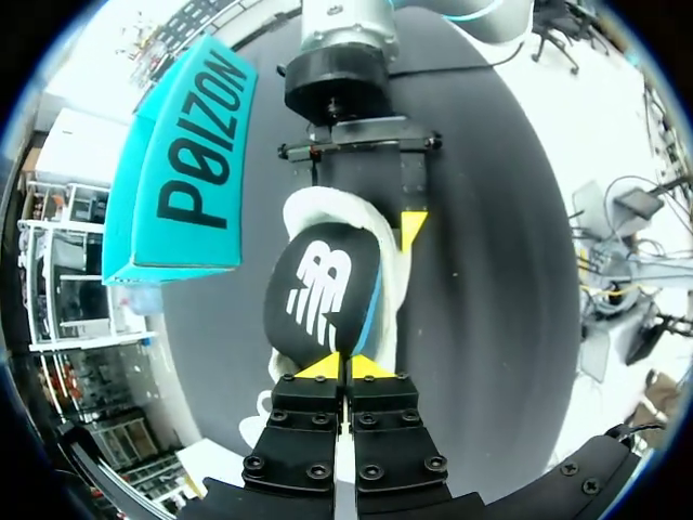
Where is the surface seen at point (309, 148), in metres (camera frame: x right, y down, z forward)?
(-0.035, -0.106, 0.187)

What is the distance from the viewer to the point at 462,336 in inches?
7.59

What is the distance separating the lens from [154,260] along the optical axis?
0.553ft

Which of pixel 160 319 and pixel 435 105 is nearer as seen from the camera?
pixel 435 105

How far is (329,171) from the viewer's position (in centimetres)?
24.6

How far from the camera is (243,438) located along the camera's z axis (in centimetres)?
29.8

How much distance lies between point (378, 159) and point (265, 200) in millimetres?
152

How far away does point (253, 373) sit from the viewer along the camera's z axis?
0.281 metres

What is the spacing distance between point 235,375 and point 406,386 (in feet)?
1.044

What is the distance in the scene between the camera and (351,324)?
0.386 feet

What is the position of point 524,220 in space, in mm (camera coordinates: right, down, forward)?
(175, -45, 173)

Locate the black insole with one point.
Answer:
[319, 298]

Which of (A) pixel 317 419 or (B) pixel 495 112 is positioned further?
(B) pixel 495 112

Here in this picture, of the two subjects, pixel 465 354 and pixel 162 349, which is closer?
pixel 465 354

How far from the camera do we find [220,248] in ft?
0.843

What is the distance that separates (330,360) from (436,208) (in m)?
0.171

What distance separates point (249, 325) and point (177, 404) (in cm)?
281.8

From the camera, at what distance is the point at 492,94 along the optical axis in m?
0.178
